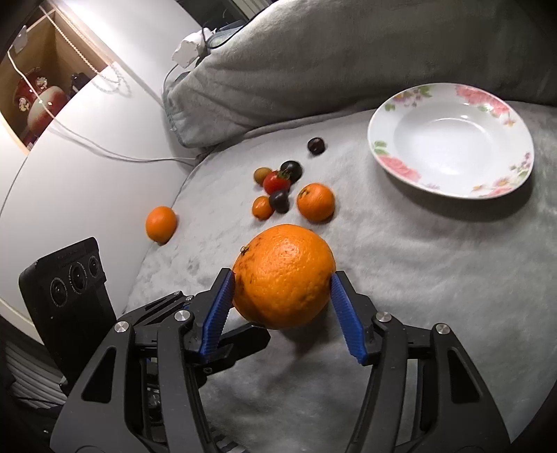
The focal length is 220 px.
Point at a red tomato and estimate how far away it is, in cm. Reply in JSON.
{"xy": [275, 181], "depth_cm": 24.9}
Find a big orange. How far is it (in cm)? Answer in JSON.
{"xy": [283, 273], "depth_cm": 11.0}
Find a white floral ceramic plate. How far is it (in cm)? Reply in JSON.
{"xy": [447, 139], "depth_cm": 16.1}
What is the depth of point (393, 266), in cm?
14.3
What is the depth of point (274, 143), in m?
0.348
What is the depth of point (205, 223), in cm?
33.4
